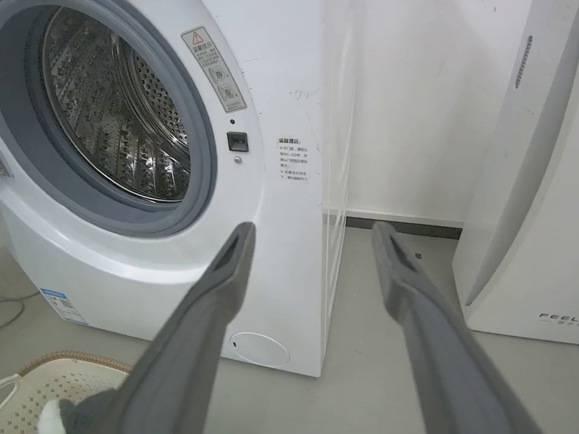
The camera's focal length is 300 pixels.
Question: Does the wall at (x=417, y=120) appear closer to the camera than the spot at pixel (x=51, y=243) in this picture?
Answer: No

